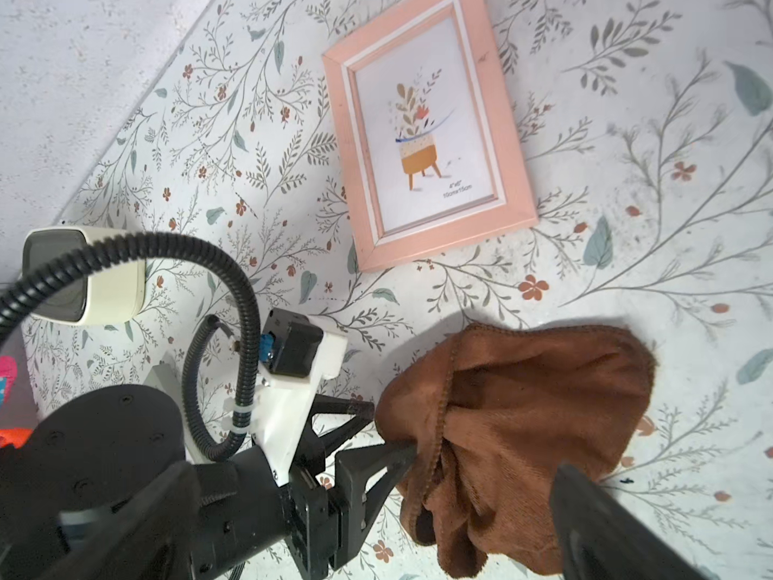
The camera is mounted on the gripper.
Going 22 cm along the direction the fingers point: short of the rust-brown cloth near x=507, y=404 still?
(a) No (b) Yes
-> a
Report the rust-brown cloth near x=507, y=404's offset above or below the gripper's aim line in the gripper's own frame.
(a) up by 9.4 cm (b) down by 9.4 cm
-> b
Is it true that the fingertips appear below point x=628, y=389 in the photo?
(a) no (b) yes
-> b
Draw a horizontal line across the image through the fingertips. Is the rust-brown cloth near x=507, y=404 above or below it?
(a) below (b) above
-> b
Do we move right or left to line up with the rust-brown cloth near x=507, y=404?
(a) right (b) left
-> a
